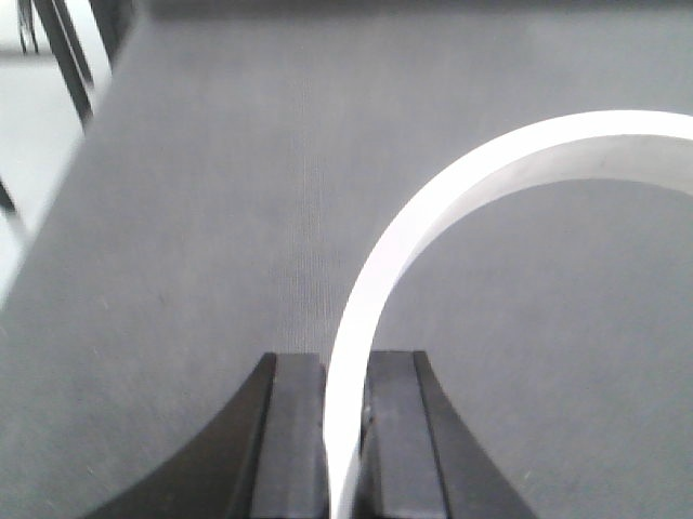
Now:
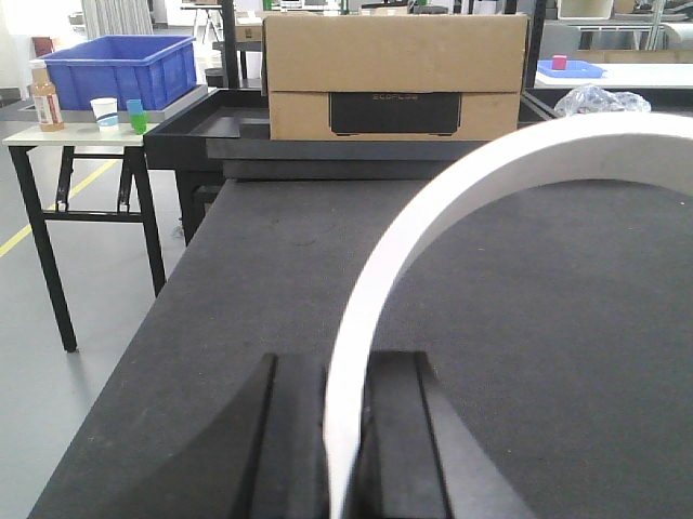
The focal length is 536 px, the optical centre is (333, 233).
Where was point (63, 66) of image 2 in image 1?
out of view
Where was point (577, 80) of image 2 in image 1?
out of view
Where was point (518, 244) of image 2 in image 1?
hidden
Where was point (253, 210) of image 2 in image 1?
[175, 64]
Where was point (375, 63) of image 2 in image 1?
out of view
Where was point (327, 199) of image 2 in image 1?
[276, 42]
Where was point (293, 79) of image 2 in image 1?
out of view
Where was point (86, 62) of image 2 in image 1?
out of view
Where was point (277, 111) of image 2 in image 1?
out of view
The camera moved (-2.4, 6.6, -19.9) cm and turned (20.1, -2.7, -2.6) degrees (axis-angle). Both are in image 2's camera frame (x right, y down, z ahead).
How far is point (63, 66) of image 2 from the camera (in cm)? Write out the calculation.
In image 1: out of view, so can't triangulate
Estimated depth ≈ 152.4 cm
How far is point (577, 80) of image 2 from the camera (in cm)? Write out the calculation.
In image 1: out of view, so can't triangulate
Estimated depth ≈ 216.6 cm
